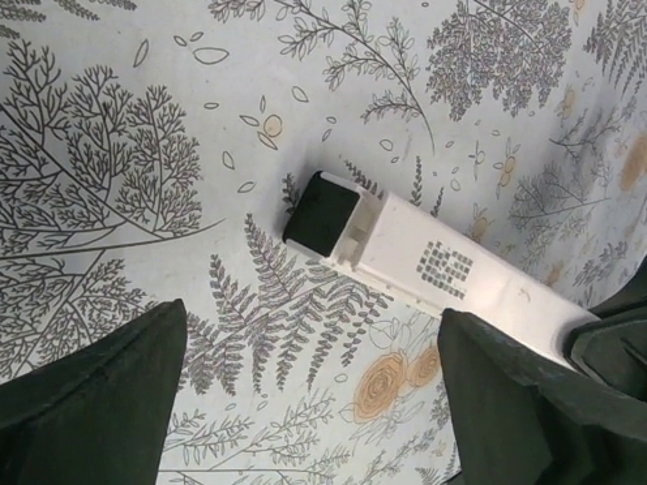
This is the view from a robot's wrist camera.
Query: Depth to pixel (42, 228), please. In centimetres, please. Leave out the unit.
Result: 14.3
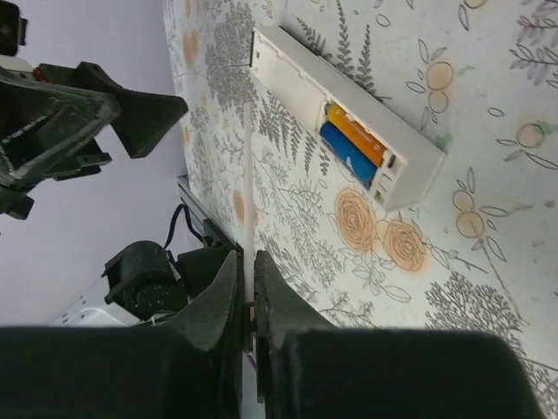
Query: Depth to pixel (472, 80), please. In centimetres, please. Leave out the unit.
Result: 14.3
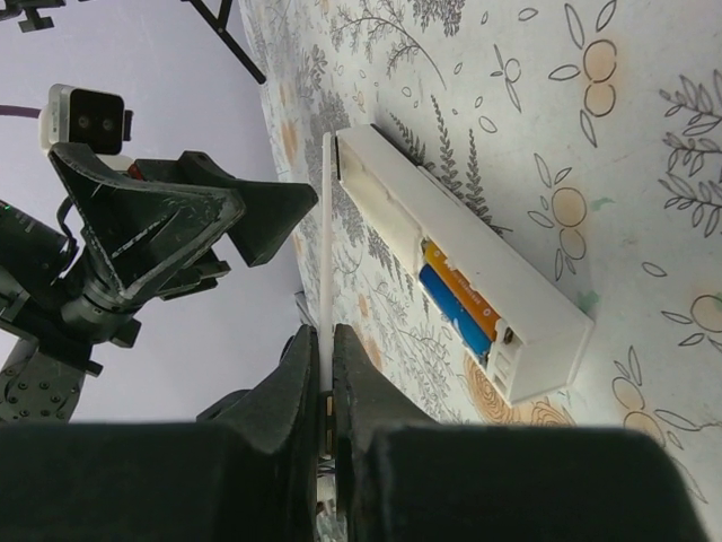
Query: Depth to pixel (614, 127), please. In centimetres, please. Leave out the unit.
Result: 11.2
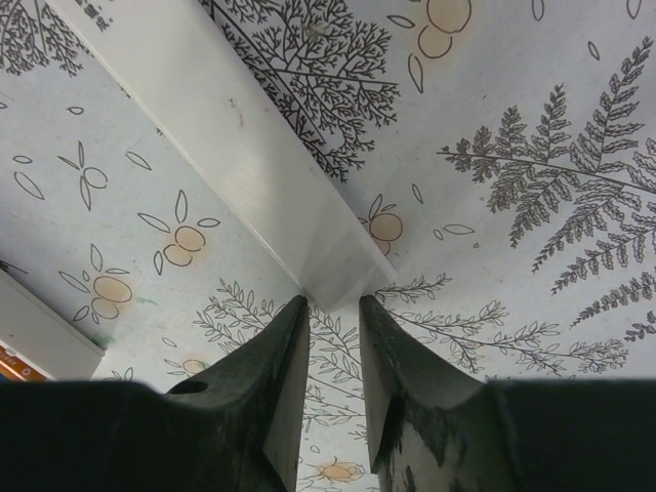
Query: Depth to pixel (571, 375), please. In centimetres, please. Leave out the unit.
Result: 16.7
